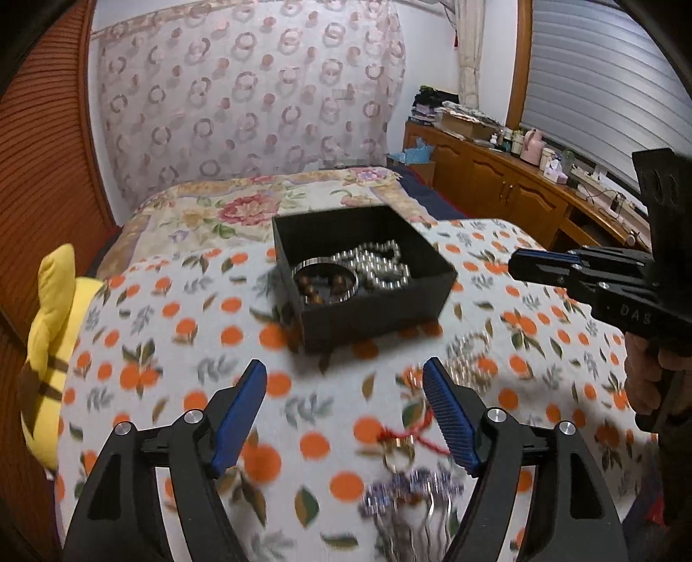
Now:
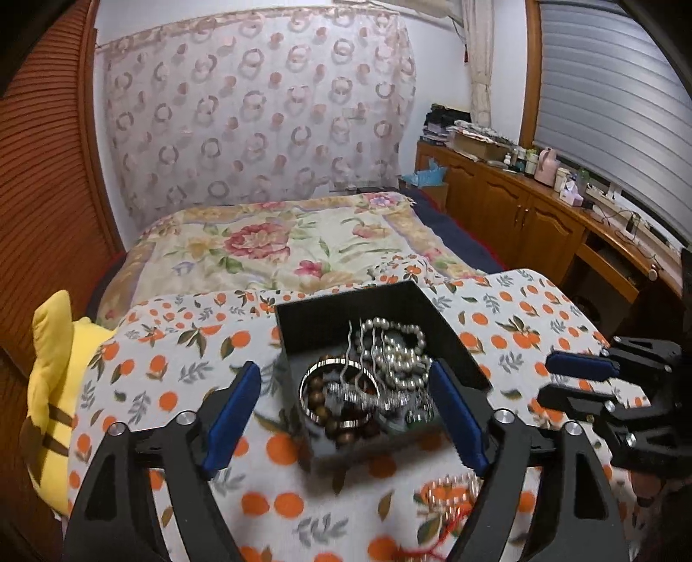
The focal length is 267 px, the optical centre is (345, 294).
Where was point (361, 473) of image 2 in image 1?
[345, 355]
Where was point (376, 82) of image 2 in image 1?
[366, 64]
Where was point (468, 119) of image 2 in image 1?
[456, 101]
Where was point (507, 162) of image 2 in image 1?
[493, 142]
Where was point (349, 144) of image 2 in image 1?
[338, 123]
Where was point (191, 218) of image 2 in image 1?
[185, 193]
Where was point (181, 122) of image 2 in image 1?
[174, 104]
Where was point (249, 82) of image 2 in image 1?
[241, 64]
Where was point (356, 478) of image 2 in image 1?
[340, 360]
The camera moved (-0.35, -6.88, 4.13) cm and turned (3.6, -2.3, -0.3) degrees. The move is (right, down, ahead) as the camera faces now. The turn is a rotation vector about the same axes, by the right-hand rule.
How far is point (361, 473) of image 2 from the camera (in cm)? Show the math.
In image 1: (345, 355)
Lens distortion: too large to triangulate
Depth by eye ~ 16.1 cm
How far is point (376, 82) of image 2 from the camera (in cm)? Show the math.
In image 1: (366, 64)
Lens distortion: too large to triangulate
Depth by eye ~ 148.1 cm
